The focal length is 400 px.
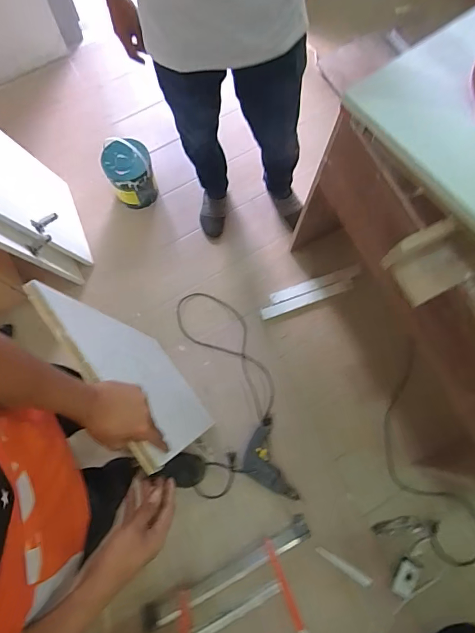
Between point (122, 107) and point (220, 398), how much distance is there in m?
1.33

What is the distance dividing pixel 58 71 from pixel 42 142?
0.36 m

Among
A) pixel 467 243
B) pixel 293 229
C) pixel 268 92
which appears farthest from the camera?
pixel 293 229

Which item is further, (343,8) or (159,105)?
(343,8)

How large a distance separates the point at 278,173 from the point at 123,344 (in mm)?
814

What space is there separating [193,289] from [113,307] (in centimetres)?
31.4

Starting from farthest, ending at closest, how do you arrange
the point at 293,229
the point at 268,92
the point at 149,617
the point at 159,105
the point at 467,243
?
the point at 159,105 → the point at 293,229 → the point at 149,617 → the point at 268,92 → the point at 467,243

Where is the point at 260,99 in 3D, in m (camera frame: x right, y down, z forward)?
(0.061, -0.566, 1.042)

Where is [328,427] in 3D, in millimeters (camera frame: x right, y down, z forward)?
(327, 399, 1431)

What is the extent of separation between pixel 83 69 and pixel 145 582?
2055 mm

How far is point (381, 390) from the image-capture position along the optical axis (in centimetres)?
143.3

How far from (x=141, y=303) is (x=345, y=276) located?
78.9 centimetres

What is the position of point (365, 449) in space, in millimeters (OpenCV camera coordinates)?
(455, 473, 1415)

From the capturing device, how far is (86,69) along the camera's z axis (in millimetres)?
1774

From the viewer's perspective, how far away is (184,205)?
164.1cm

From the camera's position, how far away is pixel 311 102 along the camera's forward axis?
1787 millimetres

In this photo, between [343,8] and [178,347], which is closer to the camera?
[178,347]

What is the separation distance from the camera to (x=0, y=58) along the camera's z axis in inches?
66.64

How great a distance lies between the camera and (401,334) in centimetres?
141.1

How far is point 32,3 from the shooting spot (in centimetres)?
157.6

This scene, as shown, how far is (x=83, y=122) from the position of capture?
1.75 m

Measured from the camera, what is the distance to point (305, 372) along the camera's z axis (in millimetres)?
1463

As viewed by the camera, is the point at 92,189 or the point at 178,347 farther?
the point at 92,189
